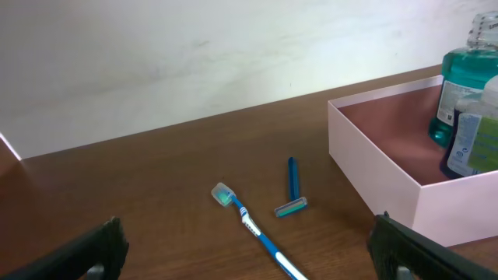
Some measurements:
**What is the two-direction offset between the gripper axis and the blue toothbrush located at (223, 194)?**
left 3.6 cm, down 15.2 cm

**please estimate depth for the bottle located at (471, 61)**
29.1 cm

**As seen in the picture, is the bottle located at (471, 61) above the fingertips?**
yes

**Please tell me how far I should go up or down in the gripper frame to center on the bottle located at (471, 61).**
up 2.7 cm

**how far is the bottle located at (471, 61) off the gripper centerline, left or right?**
right 25.8 cm

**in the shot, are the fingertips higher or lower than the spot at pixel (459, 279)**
higher

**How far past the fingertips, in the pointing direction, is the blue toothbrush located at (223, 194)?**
21.4 cm

